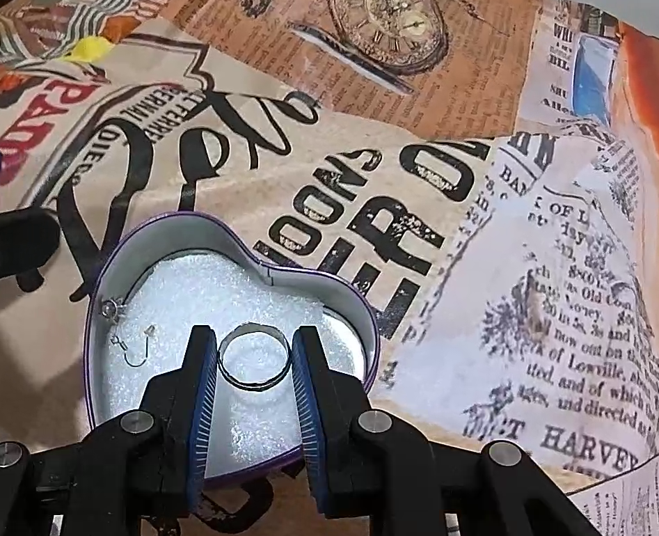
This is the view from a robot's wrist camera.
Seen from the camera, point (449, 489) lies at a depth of 70mm.
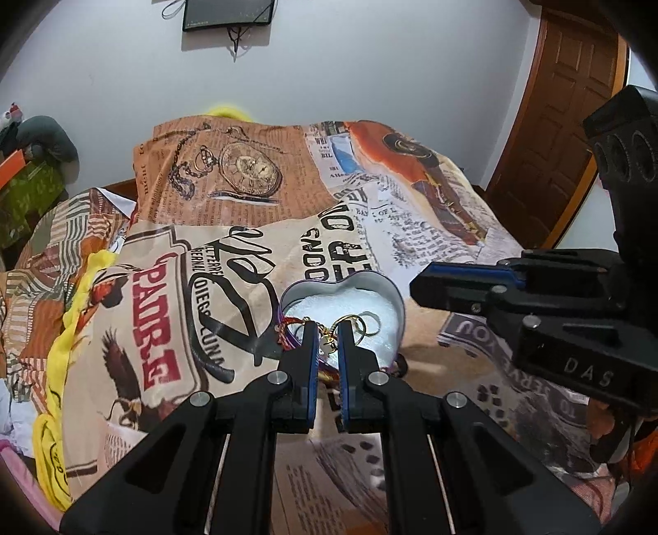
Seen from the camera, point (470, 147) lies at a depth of 1594mm.
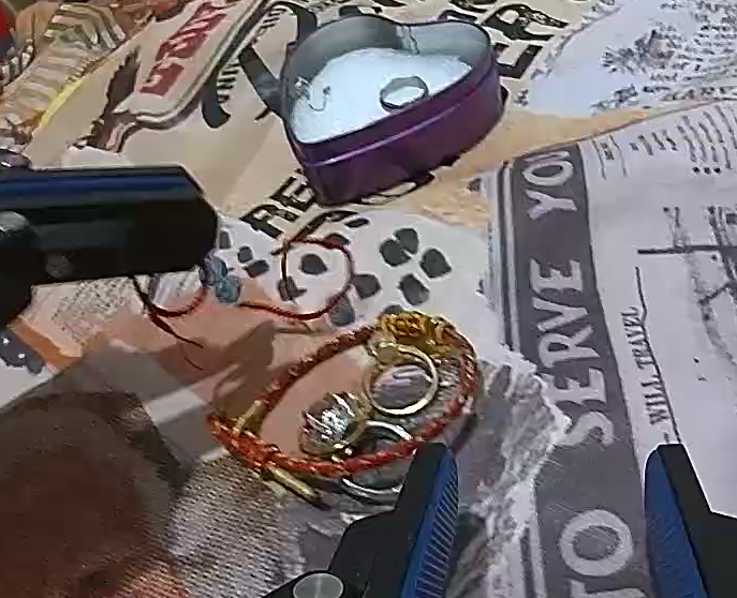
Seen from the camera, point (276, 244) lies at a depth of 270mm.
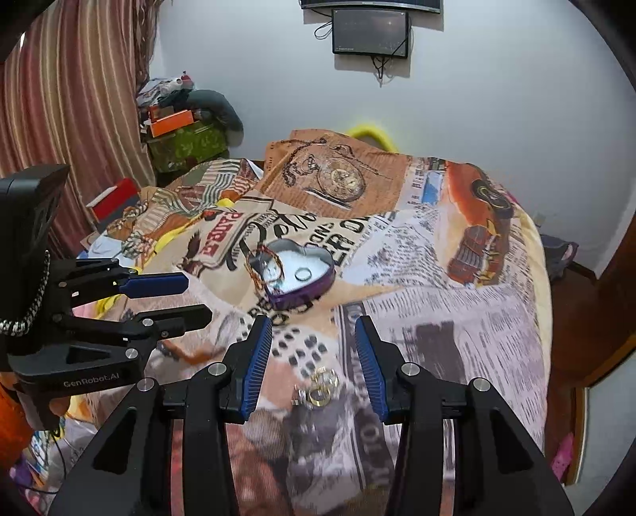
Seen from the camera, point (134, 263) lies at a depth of 619mm.
